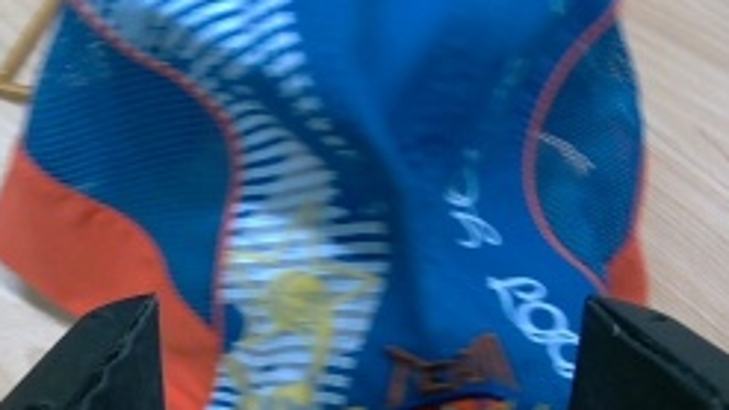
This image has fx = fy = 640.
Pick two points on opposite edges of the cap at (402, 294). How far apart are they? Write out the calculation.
Real span ≈ 19.6 cm
Endpoints: (45, 294), (644, 294)
Span in the image = 644 − 45 = 599 px
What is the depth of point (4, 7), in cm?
24.6
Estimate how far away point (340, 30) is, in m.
0.127
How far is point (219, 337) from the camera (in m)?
0.158
